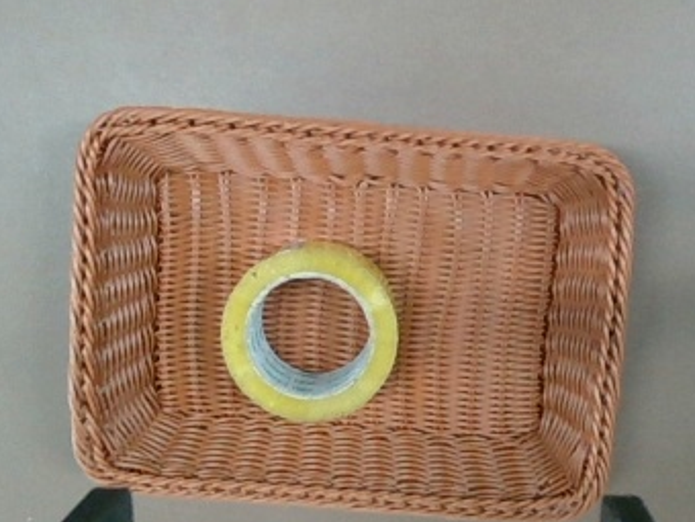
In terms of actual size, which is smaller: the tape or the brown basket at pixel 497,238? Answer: The tape
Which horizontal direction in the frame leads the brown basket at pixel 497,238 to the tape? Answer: Left
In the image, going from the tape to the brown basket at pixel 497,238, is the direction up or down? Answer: Up
